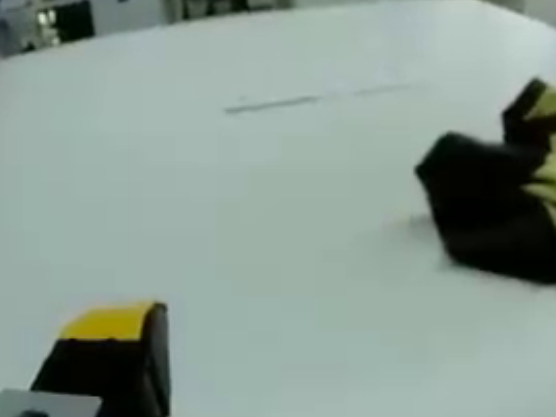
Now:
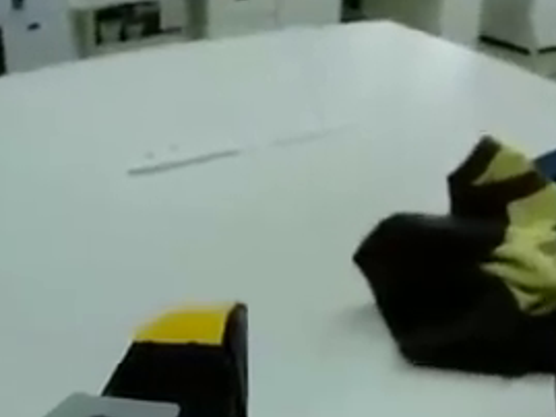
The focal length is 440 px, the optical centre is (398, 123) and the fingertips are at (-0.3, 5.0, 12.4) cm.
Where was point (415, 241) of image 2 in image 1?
[466, 158]
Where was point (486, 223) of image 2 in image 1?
[529, 148]
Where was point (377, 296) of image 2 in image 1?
[432, 204]
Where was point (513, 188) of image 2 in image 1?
out of view
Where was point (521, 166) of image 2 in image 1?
out of view
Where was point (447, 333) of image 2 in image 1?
[488, 240]
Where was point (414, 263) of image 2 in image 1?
[464, 177]
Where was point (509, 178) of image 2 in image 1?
[553, 114]
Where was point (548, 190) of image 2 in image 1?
out of view
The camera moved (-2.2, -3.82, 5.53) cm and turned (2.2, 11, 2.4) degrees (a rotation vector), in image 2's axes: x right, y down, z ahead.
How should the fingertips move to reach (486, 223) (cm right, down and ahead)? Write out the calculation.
Same point in image 1: (529, 148)
Lens distortion: small
Without the rotation = (529, 148) rotated by (-2.2, -11, -2.4) degrees = (442, 160)
Parallax in y = 160 - 223 = -63 px
Pixels from centre = 160 - 123 = 37 px
Depth = (focal length * move down - pixels from centre * move ahead) / parallax = (440 * (-3.82) - 37 * 5.53) / (-63) = (-1680.8 - 204.61) / (-63) = -1885.41 / (-63) = 29.9 cm
Right of the camera ~ 6.1 cm
Down from the camera ~ 7.1 cm
From the fingertips = (right, down, depth) - fingertips = (6.1, 7.1, 29.9) - (-0.3, 5.0, 12.4) = (6.4, 2.1, 17.5) cm
Would the fingertips close on that exact spot? no
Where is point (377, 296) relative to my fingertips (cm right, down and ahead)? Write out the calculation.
Same point in image 1: (432, 204)
Lens distortion: too large to triangulate
Depth ~ 28.4 cm
Right of the camera ~ -1.5 cm
Down from the camera ~ 11.8 cm
From the fingertips = (right, down, depth) - fingertips = (-1.5, 11.8, 28.4) - (-0.3, 5.0, 12.4) = (-1.2, 6.8, 16.0) cm
Would the fingertips close on that exact spot? no
